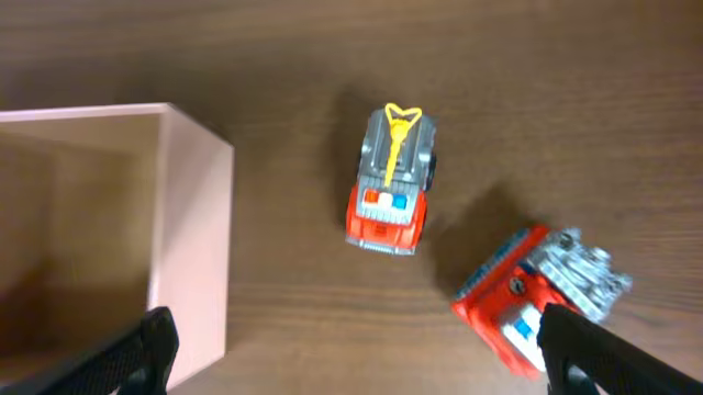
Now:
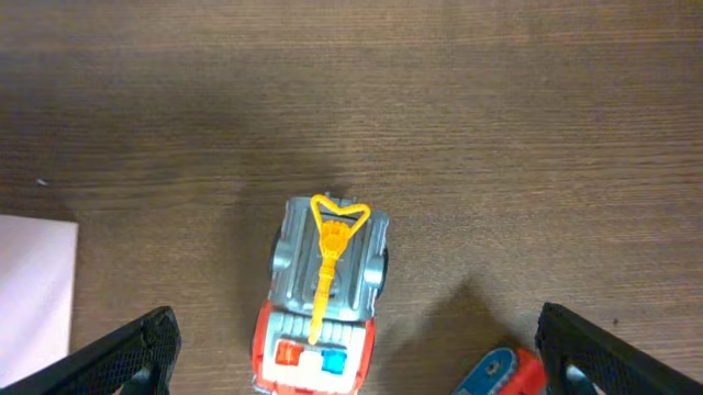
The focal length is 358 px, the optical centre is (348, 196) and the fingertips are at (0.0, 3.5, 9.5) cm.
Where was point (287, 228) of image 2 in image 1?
[369, 130]
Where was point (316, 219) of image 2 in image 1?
[388, 117]
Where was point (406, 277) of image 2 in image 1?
[451, 181]
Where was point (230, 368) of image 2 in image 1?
[329, 239]
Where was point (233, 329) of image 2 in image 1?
[331, 217]
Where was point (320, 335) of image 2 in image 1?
[390, 187]
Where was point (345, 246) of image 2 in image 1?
[406, 134]
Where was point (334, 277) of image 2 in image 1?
[400, 151]
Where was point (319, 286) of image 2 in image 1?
[390, 155]
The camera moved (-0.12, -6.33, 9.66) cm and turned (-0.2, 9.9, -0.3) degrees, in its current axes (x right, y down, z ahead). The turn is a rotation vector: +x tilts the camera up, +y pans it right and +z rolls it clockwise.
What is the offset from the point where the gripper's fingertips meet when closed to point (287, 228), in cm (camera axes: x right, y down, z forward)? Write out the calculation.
Same point in image 1: (369, 130)
Lens distortion: small
Without the rotation = (369, 130) rotated by (0.2, -9.9, 0.3) degrees = (307, 128)
Shift in y = 128 − 228 = -100 px
Pixels from centre = 128 − 196 = -68 px
Depth = (focal length × move down − pixels from centre × move ahead) / shift = (358 × (-6.33) − (-68) × 9.66) / (-100) = (-2266.14 − (-656.88)) / (-100) = -1609.26 / (-100) = 16.1 cm
Right of the camera = (x − centre x) × depth / focal length = (287 − 348) × 16.1 / 358 = -2.7 cm
Down from the camera = (y − centre y) × depth / focal length = (228 − 196) × 16.1 / 358 = 1.4 cm
Offset = (right, down, depth) − fingertips = (-2.7, 1.4, 16.1) − (0.0, 3.5, 9.5) = (-2.7, -2.1, 6.6) cm
Between the fingers? no
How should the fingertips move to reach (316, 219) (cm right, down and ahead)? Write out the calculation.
Same point in image 1: (388, 117)
Lens distortion: small
Without the rotation = (388, 117) rotated by (0.2, -9.9, 0.3) degrees = (326, 116)
Shift in y = 116 − 219 = -103 px
Pixels from centre = 116 − 196 = -80 px
Depth = (focal length × move down − pixels from centre × move ahead) / shift = (358 × (-6.33) − (-80) × 9.66) / (-103) = (-2266.14 − (-772.8)) / (-103) = -1493.34 / (-103) = 14.5 cm
Right of the camera = (x − centre x) × depth / focal length = (316 − 348) × 14.5 / 358 = -1.3 cm
Down from the camera = (y − centre y) × depth / focal length = (219 − 196) × 14.5 / 358 = 0.9 cm
Offset = (right, down, depth) − fingertips = (-1.3, 0.9, 14.5) − (0.0, 3.5, 9.5) = (-1.3, -2.6, 5.0) cm
Between the fingers? no
